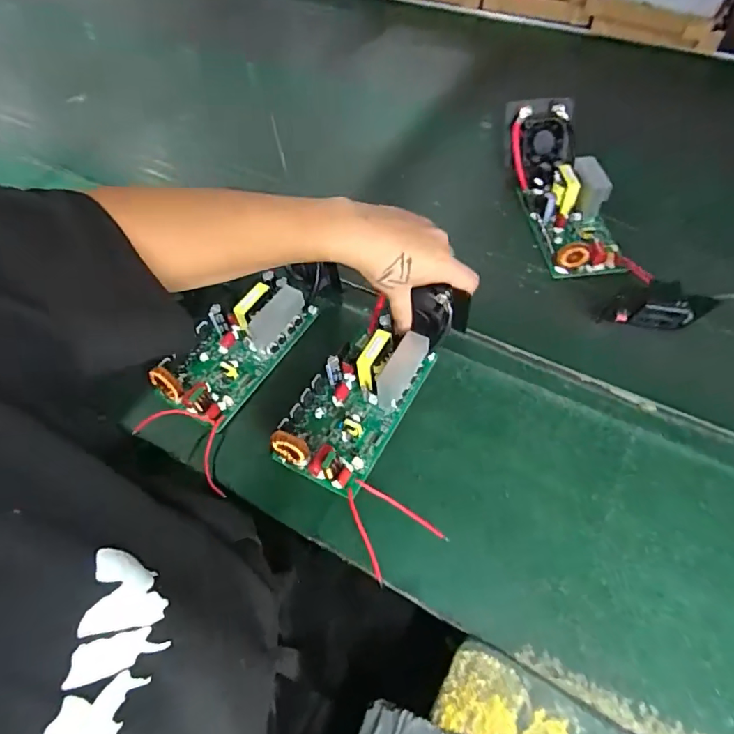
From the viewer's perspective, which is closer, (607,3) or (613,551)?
(613,551)

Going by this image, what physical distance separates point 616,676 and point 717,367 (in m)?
0.378

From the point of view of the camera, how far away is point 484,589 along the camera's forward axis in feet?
1.380

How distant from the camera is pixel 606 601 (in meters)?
0.406

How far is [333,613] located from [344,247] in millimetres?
383

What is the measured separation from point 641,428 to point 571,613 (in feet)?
0.644

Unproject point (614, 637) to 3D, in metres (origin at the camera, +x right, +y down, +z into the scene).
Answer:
(0.197, 0.216, 0.391)

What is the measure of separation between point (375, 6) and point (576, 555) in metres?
1.222

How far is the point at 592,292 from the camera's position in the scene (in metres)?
0.607

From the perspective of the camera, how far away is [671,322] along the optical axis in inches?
20.26

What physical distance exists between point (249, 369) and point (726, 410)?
0.555 metres

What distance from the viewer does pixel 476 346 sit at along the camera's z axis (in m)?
0.551

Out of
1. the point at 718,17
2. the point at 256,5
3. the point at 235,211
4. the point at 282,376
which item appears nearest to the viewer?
the point at 235,211

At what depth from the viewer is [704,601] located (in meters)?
0.404

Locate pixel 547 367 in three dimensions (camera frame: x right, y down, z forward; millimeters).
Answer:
(196, 0, 535)

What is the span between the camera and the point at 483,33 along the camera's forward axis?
3.421ft

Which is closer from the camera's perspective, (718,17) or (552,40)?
(718,17)

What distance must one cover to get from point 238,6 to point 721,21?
1.151 meters

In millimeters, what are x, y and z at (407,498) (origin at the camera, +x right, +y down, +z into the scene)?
(39, 128, 477)

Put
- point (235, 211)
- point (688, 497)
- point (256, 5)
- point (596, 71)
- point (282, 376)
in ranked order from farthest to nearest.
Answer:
point (256, 5), point (596, 71), point (282, 376), point (688, 497), point (235, 211)

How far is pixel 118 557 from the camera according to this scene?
0.681 feet

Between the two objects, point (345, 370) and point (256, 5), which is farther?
point (256, 5)

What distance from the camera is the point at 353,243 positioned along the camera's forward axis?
415 mm
